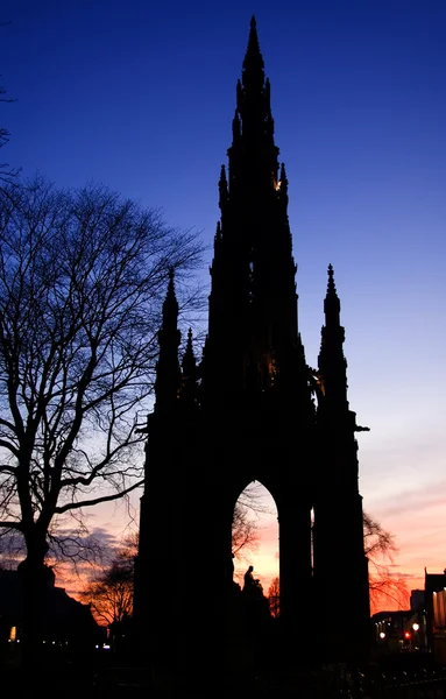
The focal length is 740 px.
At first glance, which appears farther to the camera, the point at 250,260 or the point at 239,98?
the point at 239,98

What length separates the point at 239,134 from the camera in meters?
40.7

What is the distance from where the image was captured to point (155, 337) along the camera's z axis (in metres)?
18.5

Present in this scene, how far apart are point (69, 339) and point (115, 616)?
49.1 m

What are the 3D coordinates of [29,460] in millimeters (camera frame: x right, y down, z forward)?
(-4107, 2363, 15719)

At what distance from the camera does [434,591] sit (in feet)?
201

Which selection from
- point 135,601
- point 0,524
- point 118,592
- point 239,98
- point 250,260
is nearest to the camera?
point 0,524

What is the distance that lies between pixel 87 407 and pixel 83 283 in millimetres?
2833

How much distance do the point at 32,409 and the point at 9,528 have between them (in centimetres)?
280

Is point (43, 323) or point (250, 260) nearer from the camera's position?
point (43, 323)

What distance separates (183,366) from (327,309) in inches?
256

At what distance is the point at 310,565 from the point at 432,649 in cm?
3091

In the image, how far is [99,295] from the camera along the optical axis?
17203 millimetres

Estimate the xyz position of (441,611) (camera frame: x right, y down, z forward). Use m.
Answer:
(16.43, 19.62, 55.53)

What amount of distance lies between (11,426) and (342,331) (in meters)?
17.7

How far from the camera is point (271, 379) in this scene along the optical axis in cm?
3141

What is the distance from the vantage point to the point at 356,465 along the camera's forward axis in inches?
1093

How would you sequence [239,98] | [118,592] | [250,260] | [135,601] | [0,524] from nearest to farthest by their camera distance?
1. [0,524]
2. [135,601]
3. [250,260]
4. [239,98]
5. [118,592]

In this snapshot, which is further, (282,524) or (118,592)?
(118,592)

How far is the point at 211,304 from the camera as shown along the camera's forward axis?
3419cm

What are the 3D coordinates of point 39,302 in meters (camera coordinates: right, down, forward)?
(-4.04, -1.04, 16.25)

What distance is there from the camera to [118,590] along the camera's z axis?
5941 centimetres

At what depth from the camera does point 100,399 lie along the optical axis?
16969 millimetres
